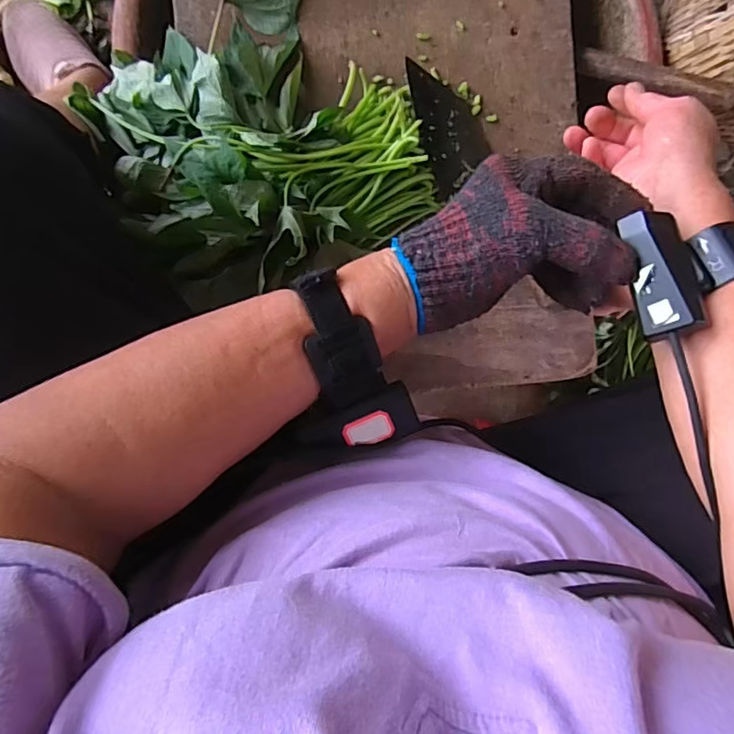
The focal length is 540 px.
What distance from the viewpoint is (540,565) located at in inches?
9.74

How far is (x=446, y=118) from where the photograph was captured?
1.819 feet

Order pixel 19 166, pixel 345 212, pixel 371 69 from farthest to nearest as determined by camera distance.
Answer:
pixel 371 69
pixel 345 212
pixel 19 166

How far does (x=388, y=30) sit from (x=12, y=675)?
0.631 meters

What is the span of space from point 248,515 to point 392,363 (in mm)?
317

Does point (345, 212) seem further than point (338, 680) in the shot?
Yes

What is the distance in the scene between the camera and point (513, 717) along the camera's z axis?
0.561ft

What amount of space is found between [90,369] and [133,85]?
426mm

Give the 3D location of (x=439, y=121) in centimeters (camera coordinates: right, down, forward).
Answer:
(7.7, -25.9, 54.9)

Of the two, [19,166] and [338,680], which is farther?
[19,166]

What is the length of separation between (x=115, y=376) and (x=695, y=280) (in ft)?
1.007

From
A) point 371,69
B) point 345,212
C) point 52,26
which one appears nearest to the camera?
point 345,212

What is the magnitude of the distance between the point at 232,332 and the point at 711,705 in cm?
23.5

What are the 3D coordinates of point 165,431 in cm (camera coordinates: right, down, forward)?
(-9.1, 2.8, 25.3)

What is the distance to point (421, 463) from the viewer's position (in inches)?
12.64

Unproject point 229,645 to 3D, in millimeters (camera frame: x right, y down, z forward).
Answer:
(-42, 85, 174)

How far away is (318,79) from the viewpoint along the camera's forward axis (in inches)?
22.67

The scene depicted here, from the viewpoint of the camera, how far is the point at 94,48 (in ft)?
2.418

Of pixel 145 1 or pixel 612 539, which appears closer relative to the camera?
pixel 612 539

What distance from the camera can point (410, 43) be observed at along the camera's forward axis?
1.903 ft

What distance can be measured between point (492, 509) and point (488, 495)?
0.63 inches

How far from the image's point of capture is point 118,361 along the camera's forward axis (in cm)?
26.2

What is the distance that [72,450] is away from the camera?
237 mm
